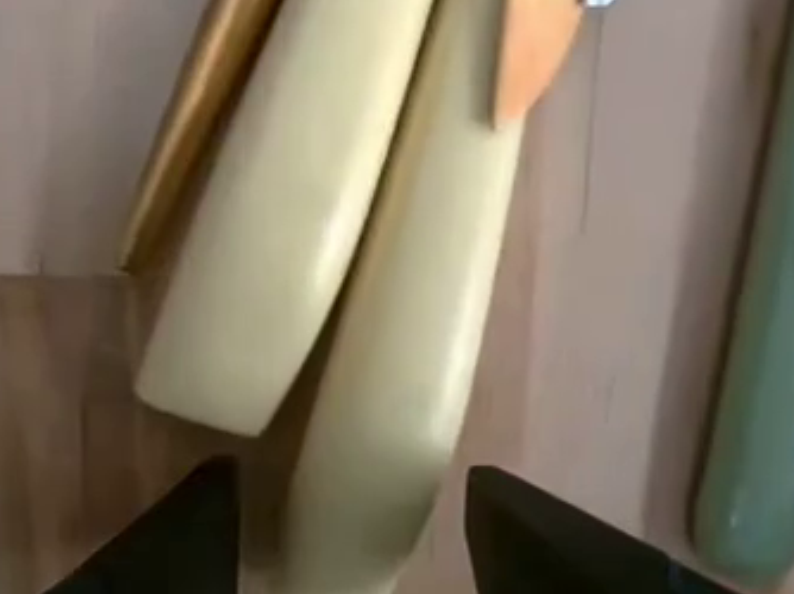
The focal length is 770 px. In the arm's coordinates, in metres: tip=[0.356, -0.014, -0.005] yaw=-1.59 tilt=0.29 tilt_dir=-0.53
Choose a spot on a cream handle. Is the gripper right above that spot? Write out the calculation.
Cream handle: at (391, 386)
Where the gripper would land: (371, 490)
Offset right in the picture ≈ -0.001 m
Offset up in the picture ≈ 0.017 m
Picture right, in the arm's axes = (cos(yaw), sin(yaw)) = (cos(-1.59), sin(-1.59)) = (-0.019, -1.000)
Picture up, in the arm's axes = (-sin(yaw), cos(yaw)) = (1.000, -0.019)
Move = offset right · picture right + offset up · picture up = -0.001 · (-0.019, -1.000) + 0.017 · (1.000, -0.019) = (0.017, 0.001) m
Target = tip + move = (0.356, -0.014) + (0.017, 0.001) = (0.373, -0.013) m
Distance to move = √(0.017² + 0.001²) = 0.017 m
Lined up (within 0.02 m)? 0.017 < 0.02, so yes
